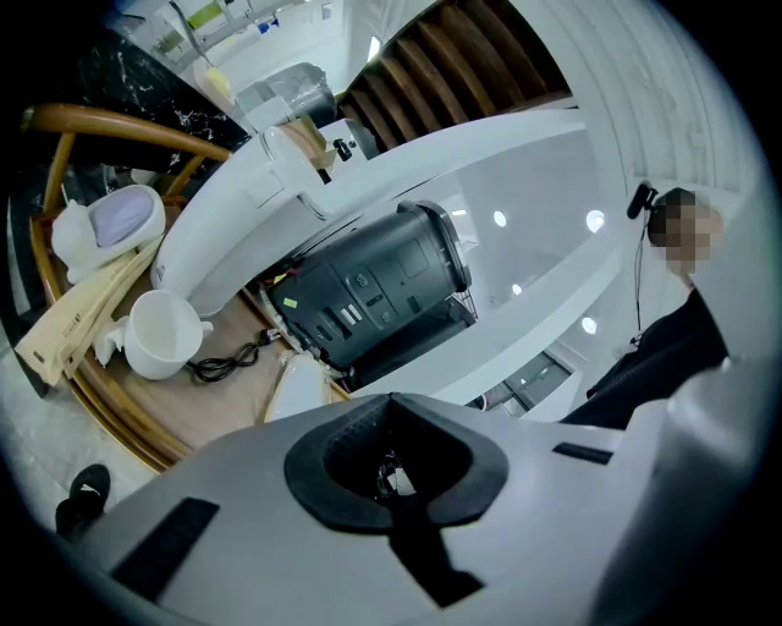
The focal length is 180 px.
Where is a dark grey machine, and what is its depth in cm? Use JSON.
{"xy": [362, 287], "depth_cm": 83.7}
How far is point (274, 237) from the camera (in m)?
0.185
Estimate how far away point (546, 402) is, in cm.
379.6
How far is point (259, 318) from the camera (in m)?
0.335
